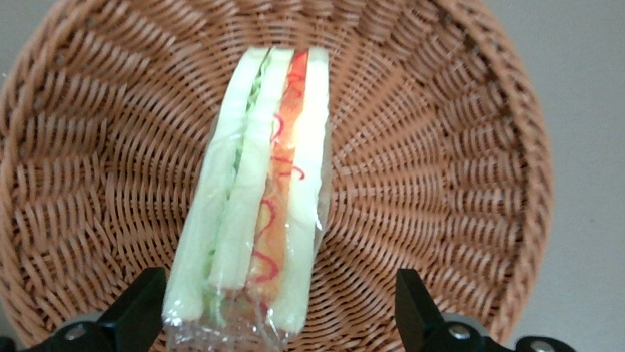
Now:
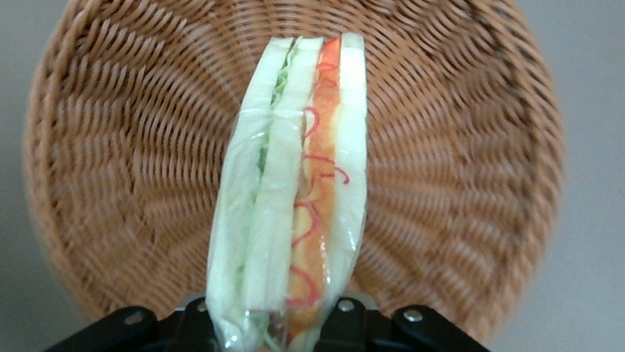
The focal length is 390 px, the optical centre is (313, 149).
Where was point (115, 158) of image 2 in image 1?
[86, 183]
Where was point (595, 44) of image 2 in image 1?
[561, 79]
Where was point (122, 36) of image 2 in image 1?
[106, 50]
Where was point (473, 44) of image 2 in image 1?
[465, 73]
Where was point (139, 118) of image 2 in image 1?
[117, 140]
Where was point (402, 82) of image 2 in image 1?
[393, 108]
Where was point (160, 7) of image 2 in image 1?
[150, 22]
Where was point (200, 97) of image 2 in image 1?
[186, 119]
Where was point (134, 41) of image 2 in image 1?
[118, 57]
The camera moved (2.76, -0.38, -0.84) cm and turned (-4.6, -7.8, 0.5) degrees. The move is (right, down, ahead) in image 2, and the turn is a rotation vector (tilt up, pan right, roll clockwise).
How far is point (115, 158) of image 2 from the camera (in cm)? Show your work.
Same point in image 1: (86, 183)
Lens distortion: small
Corrected for the turn = (86, 183) rotated by (4.6, 7.8, -0.5) degrees = (153, 152)
Disparity in x = 153 - 115 = 38 px
Pixels from centre = 153 - 313 = -160 px
Depth = (focal length * move right - pixels from centre * move ahead) / disparity = (390 * 2.76 - (-160) * (-0.84)) / 38 = (1076.4 - 134.4) / 38 = 942 / 38 = 24.8 cm
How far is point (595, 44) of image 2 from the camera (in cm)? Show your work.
Same point in image 1: (561, 79)
Lens distortion: small
Corrected for the turn = (561, 79) rotated by (4.6, 7.8, -0.5) degrees = (648, 34)
Disparity in x = 648 - 595 = 53 px
Pixels from centre = 648 - 313 = 335 px
Depth = (focal length * move right - pixels from centre * move ahead) / disparity = (390 * 2.76 - 335 * (-0.84)) / 53 = (1076.4 - (-281.4)) / 53 = 1357.8 / 53 = 25.6 cm
